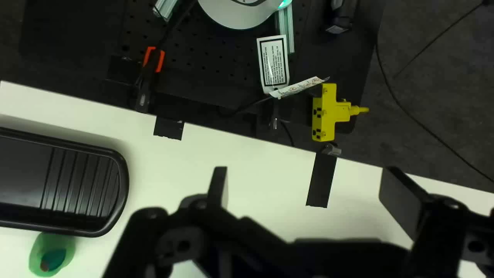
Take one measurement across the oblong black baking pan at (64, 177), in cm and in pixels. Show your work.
Physical span ≈ 15.4 cm
Opposite edges: (54, 232), (66, 140)
Span in the image = sqrt((66 - 54)^2 + (232 - 140)^2) = 93 px
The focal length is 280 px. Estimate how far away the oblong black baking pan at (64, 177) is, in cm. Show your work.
Distance = focal length * physical span / span in the image = 280 * 15.4 / 93 = 46.4 cm
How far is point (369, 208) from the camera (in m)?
0.63
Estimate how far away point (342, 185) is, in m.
0.61
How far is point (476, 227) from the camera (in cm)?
11.1
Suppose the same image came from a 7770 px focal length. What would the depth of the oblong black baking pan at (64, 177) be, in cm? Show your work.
Distance = focal length * physical span / span in the image = 7770 * 15.4 / 93 = 1286.6 cm
